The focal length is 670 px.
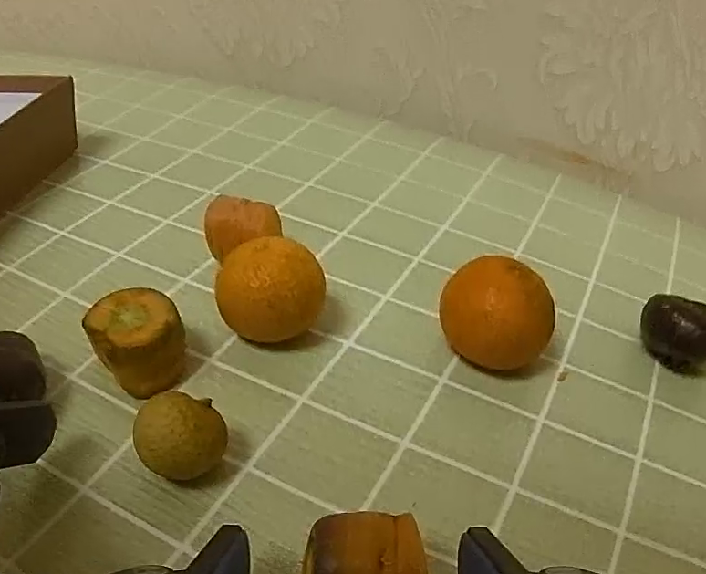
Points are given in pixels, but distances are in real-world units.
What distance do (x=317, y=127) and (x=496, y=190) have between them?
0.118 metres

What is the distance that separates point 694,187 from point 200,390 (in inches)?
12.87

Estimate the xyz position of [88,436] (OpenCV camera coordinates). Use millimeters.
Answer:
(-86, 47, 207)

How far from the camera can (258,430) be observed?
21.7 centimetres

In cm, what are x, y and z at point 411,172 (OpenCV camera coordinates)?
(3.2, -6.4, 37.6)

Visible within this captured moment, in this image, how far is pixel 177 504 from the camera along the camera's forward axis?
7.45 inches

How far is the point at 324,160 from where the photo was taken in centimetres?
38.1

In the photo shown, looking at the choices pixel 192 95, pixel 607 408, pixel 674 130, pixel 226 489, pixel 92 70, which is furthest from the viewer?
pixel 92 70

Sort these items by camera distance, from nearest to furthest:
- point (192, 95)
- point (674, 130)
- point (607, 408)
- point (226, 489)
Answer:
point (226, 489), point (607, 408), point (674, 130), point (192, 95)

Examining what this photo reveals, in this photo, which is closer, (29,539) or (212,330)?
(29,539)

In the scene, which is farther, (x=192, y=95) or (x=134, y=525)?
(x=192, y=95)

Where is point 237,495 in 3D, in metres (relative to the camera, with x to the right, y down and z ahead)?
(-0.035, 0.061, 0.195)

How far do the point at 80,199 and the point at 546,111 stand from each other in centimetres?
28.2

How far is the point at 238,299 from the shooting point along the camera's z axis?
238mm

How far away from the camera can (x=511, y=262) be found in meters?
0.245

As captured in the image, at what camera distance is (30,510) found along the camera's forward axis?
180mm

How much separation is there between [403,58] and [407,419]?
0.291 meters

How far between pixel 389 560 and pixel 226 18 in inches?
17.24

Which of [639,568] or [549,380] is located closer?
[639,568]

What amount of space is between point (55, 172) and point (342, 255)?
0.176 m

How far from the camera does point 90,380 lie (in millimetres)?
228

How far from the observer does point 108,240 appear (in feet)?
0.988

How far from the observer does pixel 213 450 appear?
19.1cm
